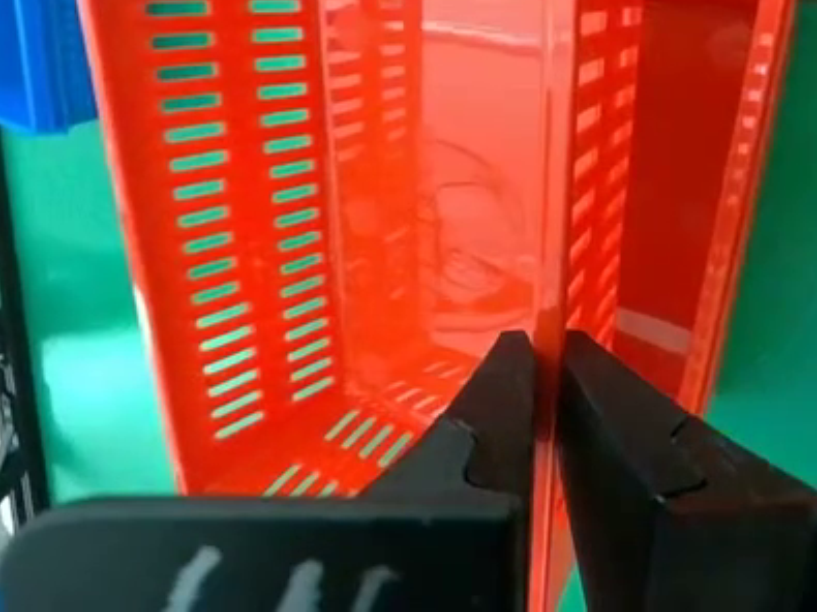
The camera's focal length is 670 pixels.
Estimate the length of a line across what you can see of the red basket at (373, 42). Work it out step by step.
Physical size: about 13.9 cm
Edge pixels: (123, 209), (761, 133)
Apparent size = sqrt((761 - 123)^2 + (209 - 133)^2) = 643 px
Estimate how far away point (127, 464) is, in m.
0.552
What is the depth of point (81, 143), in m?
0.481
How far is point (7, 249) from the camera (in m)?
0.612
